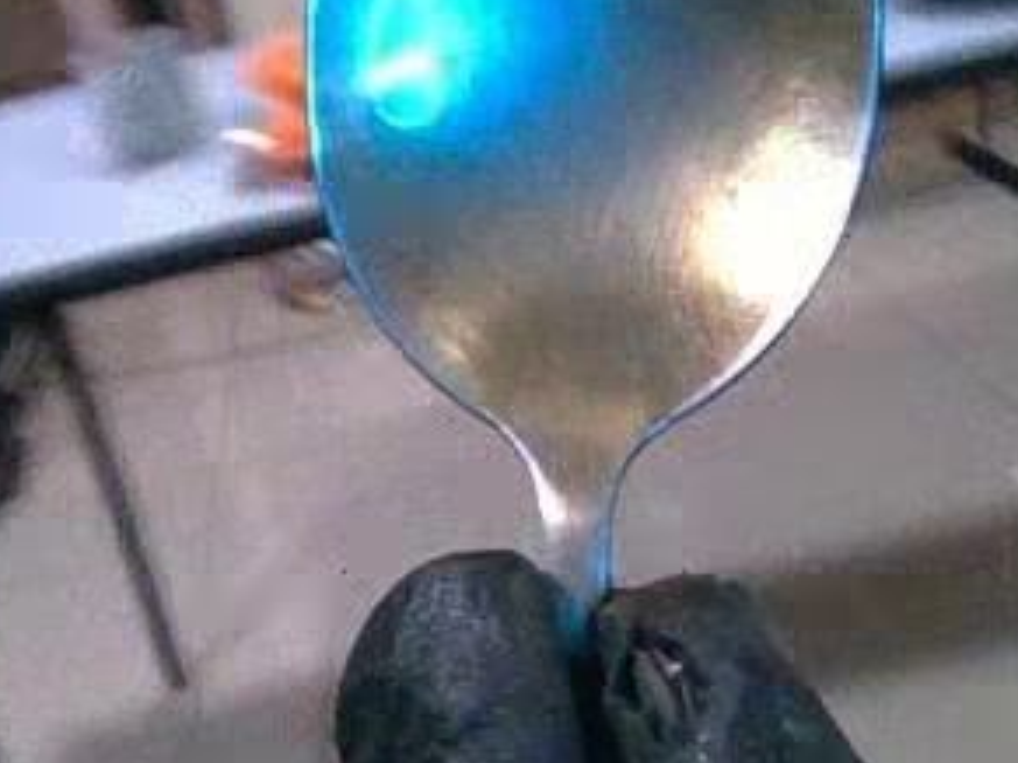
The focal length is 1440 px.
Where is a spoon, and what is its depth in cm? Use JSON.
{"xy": [592, 47], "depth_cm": 11.1}
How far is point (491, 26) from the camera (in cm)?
11.3
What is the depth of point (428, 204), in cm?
11.5
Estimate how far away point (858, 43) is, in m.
0.109
